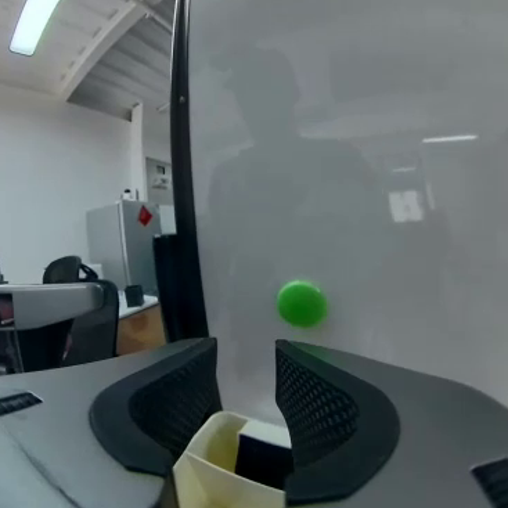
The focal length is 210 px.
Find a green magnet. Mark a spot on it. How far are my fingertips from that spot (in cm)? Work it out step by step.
Where the fingertips would meet: at (234, 332), depth ≈ 10.7 cm
Green magnet: at (303, 303), depth ≈ 12.3 cm
Ahead = object depth - fingertip depth = 12.3 - 10.7 = 1.6 cm
Right of the fingertips ≈ 4.2 cm
Down from the fingertips ≈ -1.0 cm
Total distance = √(ahead² + right² + down²) = √(1.6² + 4.2² + (-1.0)²) = 4.6 cm
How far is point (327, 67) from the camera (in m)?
0.114
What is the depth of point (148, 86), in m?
2.289
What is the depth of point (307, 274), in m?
0.128
